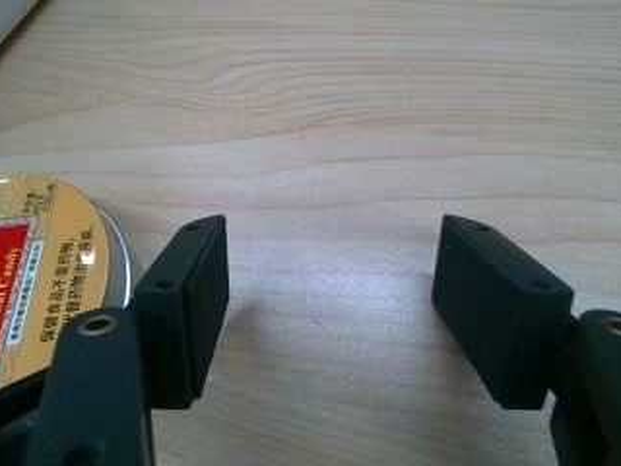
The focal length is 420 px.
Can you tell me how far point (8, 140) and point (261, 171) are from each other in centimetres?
9.7

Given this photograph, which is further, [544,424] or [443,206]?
[443,206]

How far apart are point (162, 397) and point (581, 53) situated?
17.4cm

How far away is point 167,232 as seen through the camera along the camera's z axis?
0.415 ft

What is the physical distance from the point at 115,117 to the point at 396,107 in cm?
10.2

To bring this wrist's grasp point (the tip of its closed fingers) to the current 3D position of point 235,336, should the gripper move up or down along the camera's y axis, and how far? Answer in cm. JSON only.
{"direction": "down", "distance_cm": 2.0}

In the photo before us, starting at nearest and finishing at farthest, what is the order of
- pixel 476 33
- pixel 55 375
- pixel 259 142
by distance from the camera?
pixel 55 375, pixel 259 142, pixel 476 33

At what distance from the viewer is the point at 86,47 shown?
17.6 centimetres

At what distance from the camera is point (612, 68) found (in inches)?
5.82

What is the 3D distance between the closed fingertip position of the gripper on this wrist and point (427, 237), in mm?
29

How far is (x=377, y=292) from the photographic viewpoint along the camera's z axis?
11.3 centimetres

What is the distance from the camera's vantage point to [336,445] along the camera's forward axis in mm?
95

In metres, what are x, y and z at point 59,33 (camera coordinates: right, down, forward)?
(-0.111, -0.088, 0.182)

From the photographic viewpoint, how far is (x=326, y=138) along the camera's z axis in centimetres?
14.0

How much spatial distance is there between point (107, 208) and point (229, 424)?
78 mm

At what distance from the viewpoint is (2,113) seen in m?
0.16

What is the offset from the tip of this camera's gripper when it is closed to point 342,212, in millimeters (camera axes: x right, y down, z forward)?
(4, -13, 13)

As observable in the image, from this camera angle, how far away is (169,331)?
0.07 m

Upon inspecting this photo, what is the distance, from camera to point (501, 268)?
0.238 ft

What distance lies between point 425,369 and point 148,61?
6.02 inches

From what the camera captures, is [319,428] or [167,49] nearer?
[319,428]

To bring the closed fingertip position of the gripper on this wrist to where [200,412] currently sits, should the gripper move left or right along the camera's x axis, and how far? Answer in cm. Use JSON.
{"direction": "left", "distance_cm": 3.2}

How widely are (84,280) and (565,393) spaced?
0.10m

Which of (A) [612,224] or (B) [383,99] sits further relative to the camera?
(B) [383,99]

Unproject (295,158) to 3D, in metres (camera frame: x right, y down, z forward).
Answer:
(-0.005, -0.024, 0.137)

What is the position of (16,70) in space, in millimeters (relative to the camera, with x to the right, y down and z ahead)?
(-123, -68, 171)

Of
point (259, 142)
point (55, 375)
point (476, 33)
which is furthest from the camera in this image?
point (476, 33)
